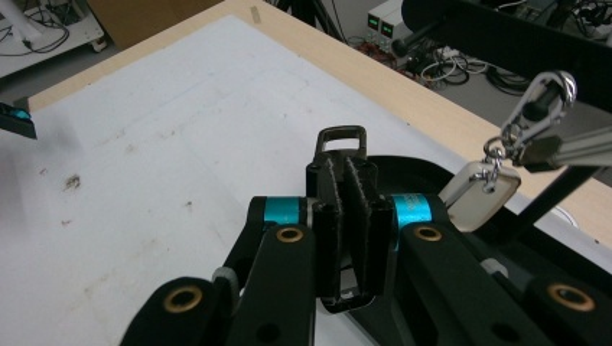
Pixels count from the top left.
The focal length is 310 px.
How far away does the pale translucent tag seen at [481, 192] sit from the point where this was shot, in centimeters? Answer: Approx. 19.7 centimeters.
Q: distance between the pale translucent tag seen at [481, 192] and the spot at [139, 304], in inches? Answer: Approx. 11.3 inches.
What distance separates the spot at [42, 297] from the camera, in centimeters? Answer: Approx. 28.8 centimeters.
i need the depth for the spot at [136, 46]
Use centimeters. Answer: Approx. 55.5 centimeters.
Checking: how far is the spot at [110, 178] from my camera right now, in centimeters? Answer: Approx. 36.5 centimeters.
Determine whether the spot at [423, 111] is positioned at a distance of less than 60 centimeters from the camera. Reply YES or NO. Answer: YES.
